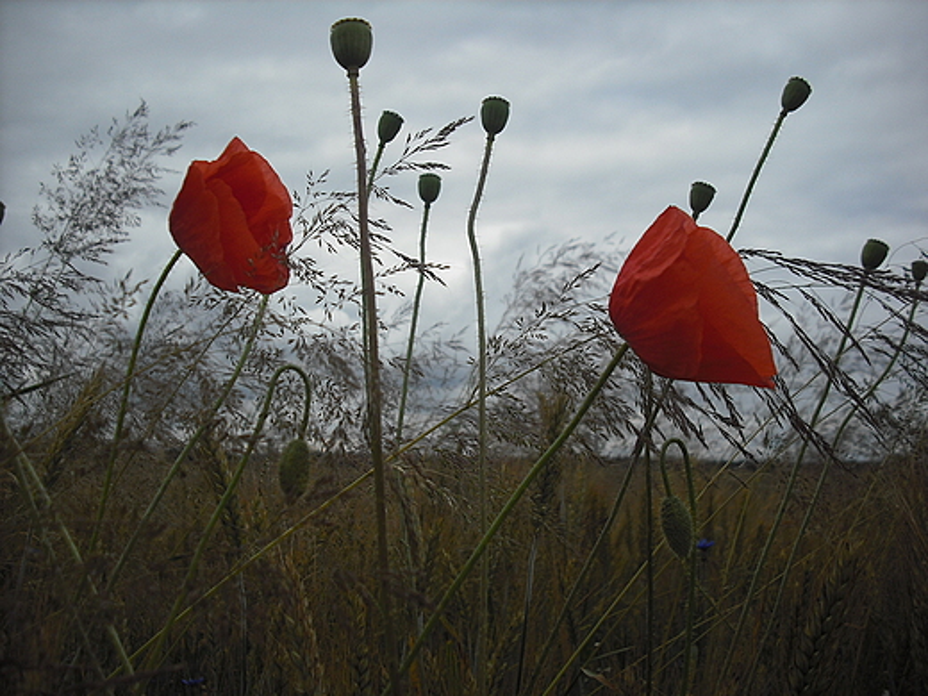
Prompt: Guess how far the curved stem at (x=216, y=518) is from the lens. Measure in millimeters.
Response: I'd estimate 330 millimeters.

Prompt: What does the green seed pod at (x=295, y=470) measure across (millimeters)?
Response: Something like 9 millimeters.

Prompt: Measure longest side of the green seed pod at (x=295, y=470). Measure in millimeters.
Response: 19 millimeters, roughly.

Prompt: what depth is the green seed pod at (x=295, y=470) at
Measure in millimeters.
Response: Close to 335 millimeters.

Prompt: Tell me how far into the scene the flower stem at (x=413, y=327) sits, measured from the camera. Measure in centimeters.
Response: It's about 51.0 centimeters away.

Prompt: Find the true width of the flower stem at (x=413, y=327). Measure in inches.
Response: Looks like 0.1 inches.

